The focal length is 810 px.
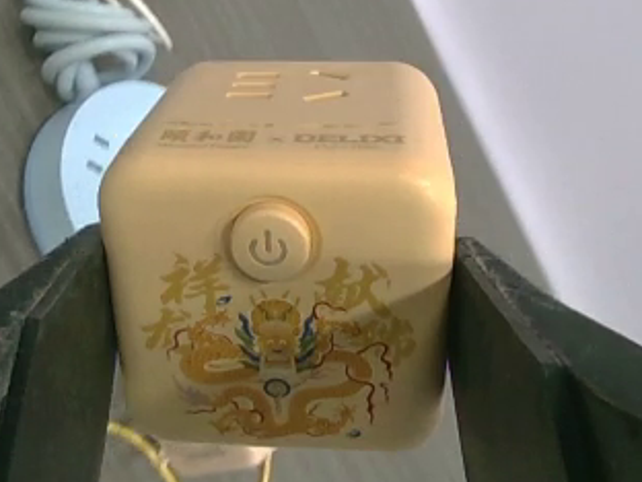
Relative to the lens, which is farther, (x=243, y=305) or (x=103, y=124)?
(x=103, y=124)

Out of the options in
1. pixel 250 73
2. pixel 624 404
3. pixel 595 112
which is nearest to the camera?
pixel 624 404

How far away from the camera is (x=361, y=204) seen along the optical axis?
0.392 feet

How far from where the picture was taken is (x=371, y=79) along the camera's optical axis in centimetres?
15.3

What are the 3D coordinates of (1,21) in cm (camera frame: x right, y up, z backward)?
(-14.5, 9.9, -35.1)

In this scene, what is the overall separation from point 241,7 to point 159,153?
38.4 cm

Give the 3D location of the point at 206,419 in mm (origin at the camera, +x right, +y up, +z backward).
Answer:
(-19, -29, -135)

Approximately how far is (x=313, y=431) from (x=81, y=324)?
0.138 feet

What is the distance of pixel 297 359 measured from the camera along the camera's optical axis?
0.426 feet

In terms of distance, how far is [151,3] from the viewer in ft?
1.395

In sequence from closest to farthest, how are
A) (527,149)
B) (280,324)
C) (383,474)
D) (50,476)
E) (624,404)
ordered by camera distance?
(624,404) → (50,476) → (280,324) → (383,474) → (527,149)

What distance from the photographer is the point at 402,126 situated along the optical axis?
13.1 centimetres

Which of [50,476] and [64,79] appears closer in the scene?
[50,476]

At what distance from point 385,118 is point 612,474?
0.240 ft

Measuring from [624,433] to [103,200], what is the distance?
0.082 metres

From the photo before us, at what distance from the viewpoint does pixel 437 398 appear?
0.443ft

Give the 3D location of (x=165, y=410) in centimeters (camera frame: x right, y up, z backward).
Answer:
(-2.5, -2.7, -13.4)

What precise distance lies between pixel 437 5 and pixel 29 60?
420 millimetres

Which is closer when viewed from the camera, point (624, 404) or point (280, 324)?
point (624, 404)

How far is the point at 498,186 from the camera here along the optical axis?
670 mm

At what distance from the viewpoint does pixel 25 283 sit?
113 mm

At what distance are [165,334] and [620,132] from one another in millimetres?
594

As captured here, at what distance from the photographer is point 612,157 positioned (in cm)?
66.1
